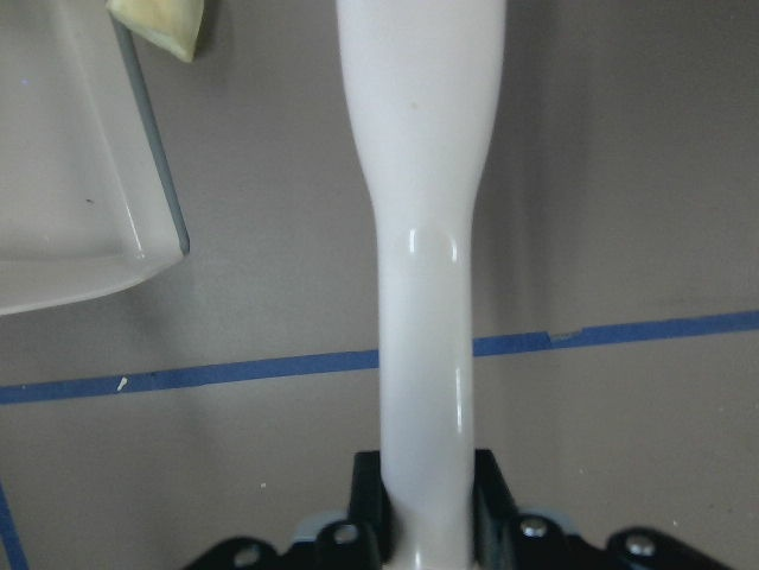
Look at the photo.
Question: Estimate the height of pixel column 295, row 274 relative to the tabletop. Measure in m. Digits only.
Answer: 0.00

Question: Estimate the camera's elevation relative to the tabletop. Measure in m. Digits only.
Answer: 0.25

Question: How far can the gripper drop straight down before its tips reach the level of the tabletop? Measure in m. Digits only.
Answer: 0.11

